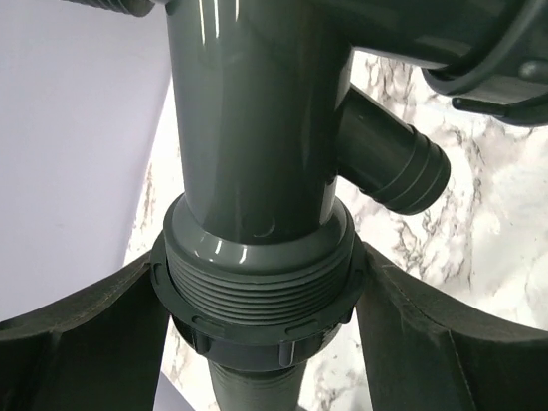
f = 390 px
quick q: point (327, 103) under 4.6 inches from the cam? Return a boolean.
True
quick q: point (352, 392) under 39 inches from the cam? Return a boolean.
True
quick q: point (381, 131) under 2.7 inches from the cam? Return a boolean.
False
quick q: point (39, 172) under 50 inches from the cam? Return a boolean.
True
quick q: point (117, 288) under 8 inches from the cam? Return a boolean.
True
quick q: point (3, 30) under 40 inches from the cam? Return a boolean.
True
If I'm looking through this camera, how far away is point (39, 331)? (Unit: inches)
2.7 inches.
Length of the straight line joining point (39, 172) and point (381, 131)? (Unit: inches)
25.4 inches.
